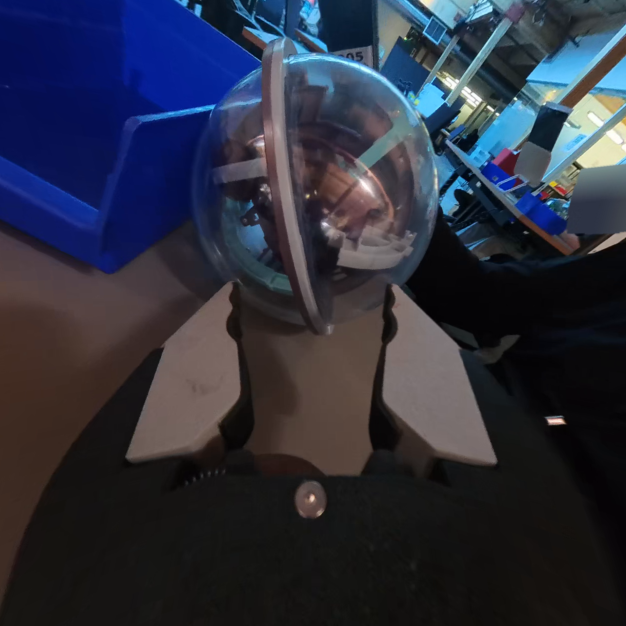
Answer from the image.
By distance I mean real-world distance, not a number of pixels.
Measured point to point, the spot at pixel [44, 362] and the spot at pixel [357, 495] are 159mm apart.
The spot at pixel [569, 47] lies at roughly 4712mm from the camera.
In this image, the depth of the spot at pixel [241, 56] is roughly 299mm.
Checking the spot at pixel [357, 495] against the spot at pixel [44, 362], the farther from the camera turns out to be the spot at pixel [44, 362].
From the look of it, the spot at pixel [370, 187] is 124mm from the camera.
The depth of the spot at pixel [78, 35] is 262mm.
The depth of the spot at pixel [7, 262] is 151mm.
